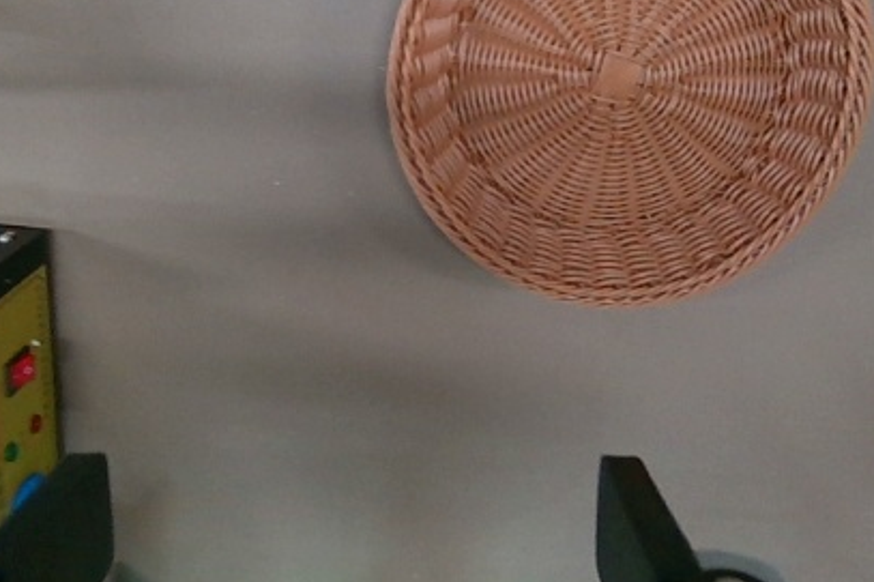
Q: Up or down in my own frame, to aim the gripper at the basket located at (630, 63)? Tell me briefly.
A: Shift up.
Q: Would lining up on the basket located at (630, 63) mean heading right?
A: Yes
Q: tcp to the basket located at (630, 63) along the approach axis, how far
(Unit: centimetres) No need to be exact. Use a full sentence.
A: The approach depth from the fingertips to the basket located at (630, 63) is about 40 cm.
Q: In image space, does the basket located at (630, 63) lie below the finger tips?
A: No.
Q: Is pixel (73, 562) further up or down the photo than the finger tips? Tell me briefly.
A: Pixel (73, 562) is further down in the photo.
